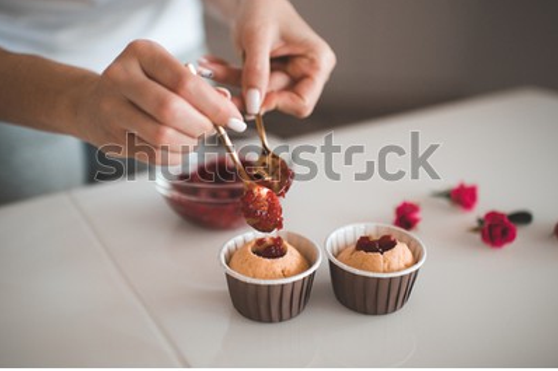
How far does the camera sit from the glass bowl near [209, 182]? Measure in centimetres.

approximately 66.0 centimetres

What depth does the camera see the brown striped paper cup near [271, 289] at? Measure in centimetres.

approximately 55.1 centimetres

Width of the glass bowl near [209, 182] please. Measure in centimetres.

approximately 9.0 centimetres

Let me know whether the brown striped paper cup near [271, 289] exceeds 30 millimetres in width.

yes

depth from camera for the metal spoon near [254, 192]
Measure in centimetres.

approximately 58.6 centimetres

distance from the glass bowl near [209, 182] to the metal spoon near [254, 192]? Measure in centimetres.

approximately 8.3 centimetres

